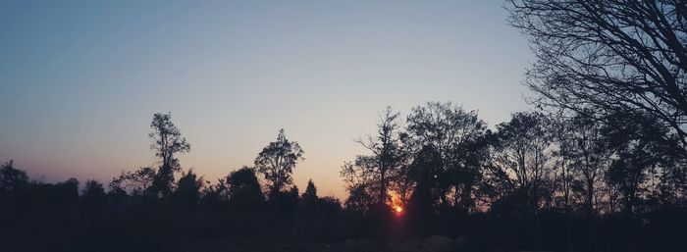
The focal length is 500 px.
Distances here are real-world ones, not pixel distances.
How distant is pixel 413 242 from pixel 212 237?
12.4 m

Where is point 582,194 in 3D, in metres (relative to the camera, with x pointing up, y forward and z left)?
(-5.45, 39.41, -18.94)

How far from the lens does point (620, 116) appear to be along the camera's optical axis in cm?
791

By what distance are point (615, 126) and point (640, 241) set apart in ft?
80.2

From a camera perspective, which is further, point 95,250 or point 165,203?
point 165,203

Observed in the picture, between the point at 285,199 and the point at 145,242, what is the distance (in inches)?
1090

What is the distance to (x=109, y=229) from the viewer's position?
19891mm

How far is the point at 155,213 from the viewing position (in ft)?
70.6

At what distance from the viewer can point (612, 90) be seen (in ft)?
26.0

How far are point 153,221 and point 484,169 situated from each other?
2809 cm

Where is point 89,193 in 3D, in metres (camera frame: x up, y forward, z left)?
(-5.09, 37.41, 19.09)

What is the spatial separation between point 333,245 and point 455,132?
1678cm

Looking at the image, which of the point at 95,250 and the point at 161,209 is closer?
the point at 95,250

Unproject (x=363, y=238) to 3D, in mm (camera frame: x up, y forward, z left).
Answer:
(-7264, 32000, -1295)

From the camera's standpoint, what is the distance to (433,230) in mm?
34156

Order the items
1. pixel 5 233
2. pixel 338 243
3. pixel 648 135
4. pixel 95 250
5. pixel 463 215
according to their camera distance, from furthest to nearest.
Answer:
pixel 463 215 → pixel 338 243 → pixel 5 233 → pixel 95 250 → pixel 648 135

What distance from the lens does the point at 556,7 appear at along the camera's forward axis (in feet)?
26.3

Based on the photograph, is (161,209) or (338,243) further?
(338,243)

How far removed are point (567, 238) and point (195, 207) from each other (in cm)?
2653

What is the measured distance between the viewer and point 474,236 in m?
26.4

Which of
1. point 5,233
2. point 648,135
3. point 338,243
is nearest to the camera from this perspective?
point 648,135

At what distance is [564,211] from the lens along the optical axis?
39250mm

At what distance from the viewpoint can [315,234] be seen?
110ft
